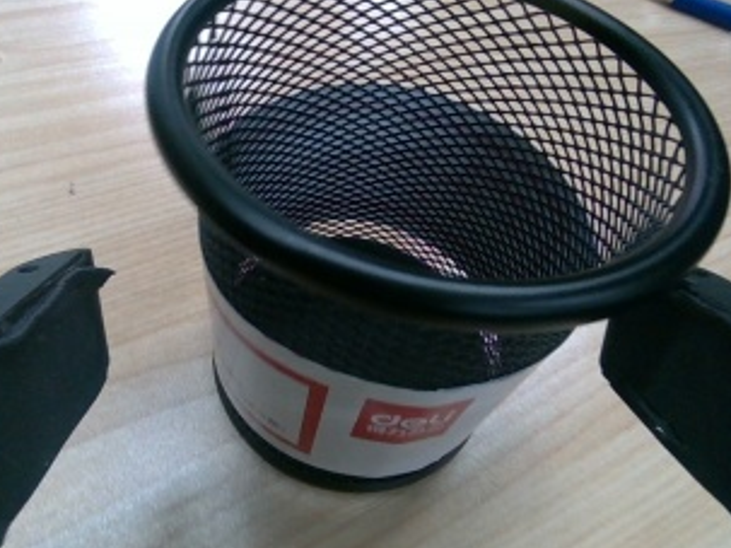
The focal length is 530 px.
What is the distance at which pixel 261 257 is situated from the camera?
6.0 cm

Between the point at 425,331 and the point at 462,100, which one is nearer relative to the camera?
the point at 425,331

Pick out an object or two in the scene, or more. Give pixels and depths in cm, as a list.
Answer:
- pen holder (437, 230): 16.3 cm

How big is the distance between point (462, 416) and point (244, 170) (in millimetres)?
82

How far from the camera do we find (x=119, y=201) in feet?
0.602

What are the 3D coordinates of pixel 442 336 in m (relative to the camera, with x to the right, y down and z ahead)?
(0.010, 0.008, 0.071)

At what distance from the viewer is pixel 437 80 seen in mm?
141

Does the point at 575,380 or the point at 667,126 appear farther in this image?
the point at 575,380

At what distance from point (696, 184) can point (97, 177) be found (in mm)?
185

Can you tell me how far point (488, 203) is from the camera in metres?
0.147

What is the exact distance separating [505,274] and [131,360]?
111mm

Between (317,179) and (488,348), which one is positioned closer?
(488,348)

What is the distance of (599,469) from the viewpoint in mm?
158

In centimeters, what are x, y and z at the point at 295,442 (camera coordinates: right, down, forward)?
(-1.6, 3.9, 12.0)

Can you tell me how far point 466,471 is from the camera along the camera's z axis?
0.150 metres

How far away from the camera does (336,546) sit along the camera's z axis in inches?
5.24

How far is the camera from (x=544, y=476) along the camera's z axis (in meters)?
0.154

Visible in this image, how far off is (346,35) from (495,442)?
119 mm
